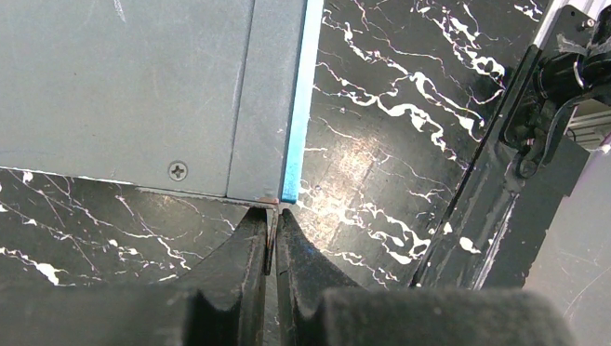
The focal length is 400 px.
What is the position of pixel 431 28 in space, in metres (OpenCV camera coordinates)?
(0.150, -0.173, 0.487)

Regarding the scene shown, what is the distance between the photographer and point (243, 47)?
0.372 ft

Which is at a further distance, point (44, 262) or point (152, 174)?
point (44, 262)

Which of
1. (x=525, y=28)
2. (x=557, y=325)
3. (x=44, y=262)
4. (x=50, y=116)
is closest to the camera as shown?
(x=557, y=325)

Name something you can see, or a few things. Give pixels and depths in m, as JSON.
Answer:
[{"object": "screw", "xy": [179, 172], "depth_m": 0.110}]

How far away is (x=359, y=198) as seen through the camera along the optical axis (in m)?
0.457

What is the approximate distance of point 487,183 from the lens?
1.612ft

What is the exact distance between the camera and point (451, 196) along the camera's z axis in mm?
481

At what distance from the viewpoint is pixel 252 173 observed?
11.2 centimetres

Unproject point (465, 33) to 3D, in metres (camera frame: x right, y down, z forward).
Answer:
(0.193, -0.170, 0.496)

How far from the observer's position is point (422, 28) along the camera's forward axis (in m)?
0.485

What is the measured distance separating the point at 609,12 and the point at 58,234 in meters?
0.588

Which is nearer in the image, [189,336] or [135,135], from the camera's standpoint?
[189,336]

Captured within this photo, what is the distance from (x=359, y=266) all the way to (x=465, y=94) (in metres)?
0.240

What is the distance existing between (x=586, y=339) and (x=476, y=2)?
0.430 metres

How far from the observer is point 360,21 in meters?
0.469

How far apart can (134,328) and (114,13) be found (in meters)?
0.106

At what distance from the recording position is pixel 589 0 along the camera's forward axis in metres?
0.535
